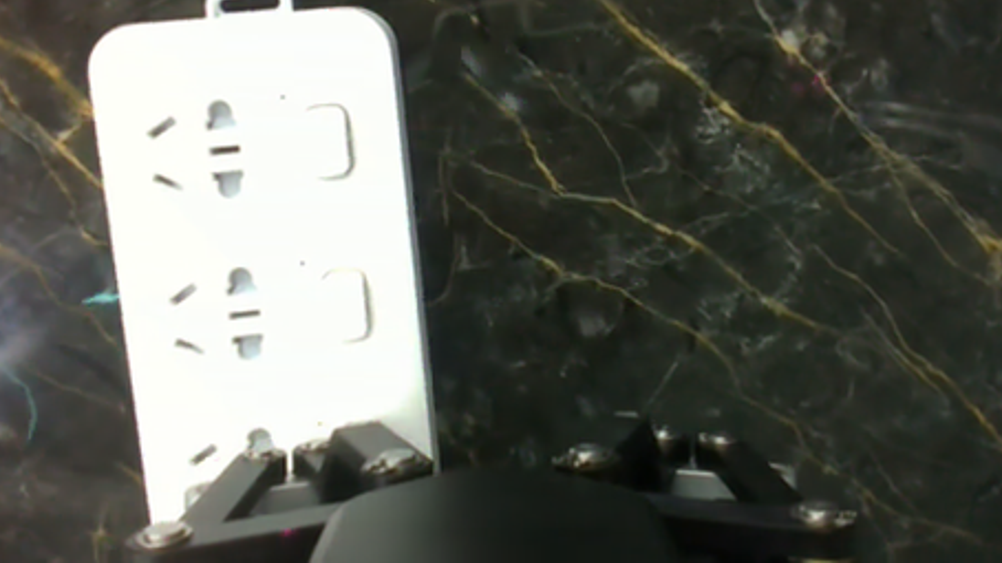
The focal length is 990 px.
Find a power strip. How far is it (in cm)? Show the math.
Position in the image: (248, 98)
Endpoints: (116, 264), (411, 224)
Apparent size = sqrt((411 - 116)**2 + (264 - 224)**2) = 298 px
Actual size ~ 7.3 cm
Depth = focal length * actual size / apparent size = 990 * 7.3 / 298 = 24.3 cm
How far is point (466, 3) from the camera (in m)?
0.274
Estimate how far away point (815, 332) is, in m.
0.290
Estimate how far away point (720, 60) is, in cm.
28.0
